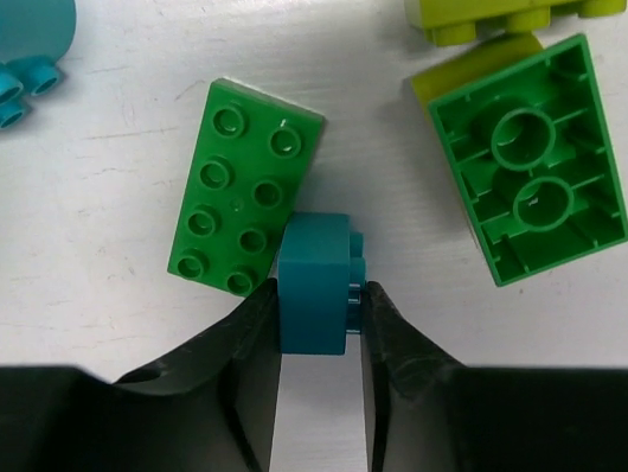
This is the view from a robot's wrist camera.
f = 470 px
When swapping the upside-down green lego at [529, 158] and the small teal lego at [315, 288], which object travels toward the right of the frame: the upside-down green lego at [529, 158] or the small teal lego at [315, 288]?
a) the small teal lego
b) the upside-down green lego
a
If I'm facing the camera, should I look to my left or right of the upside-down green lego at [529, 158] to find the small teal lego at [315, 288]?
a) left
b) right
b
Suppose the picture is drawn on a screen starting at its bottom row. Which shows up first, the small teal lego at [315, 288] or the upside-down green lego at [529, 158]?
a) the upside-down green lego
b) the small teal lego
b
